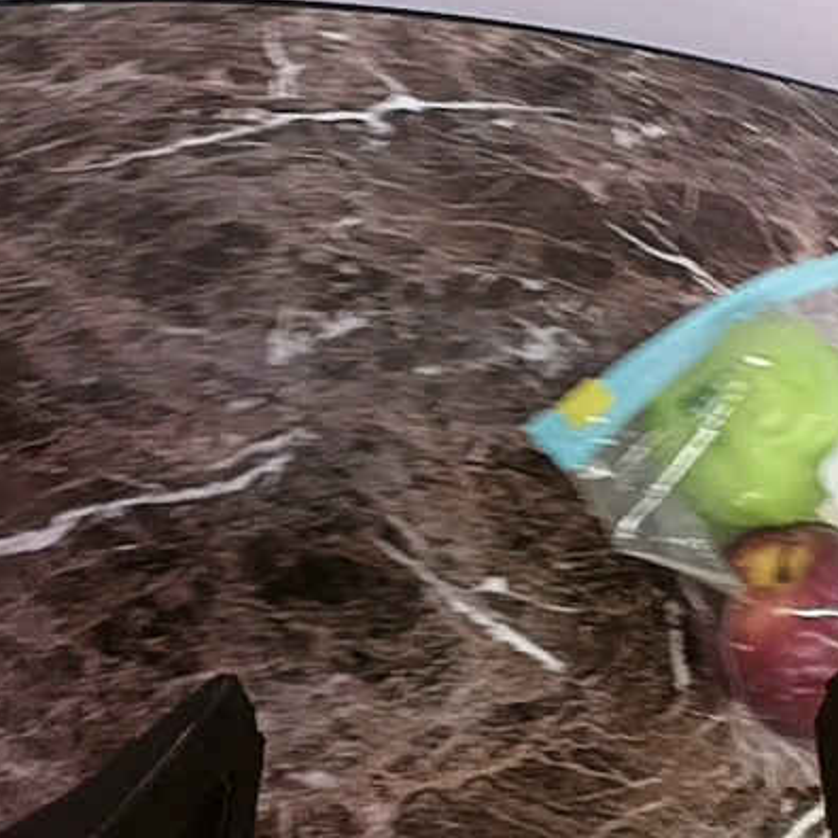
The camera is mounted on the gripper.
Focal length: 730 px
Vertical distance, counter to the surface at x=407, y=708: 0.00 meters
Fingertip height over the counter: 0.17 meters
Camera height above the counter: 0.27 meters
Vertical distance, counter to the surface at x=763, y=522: 0.08 meters
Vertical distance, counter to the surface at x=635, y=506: 0.10 meters
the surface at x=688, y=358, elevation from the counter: 0.10 meters
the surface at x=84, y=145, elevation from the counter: 0.00 meters
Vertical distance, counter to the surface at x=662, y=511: 0.10 meters
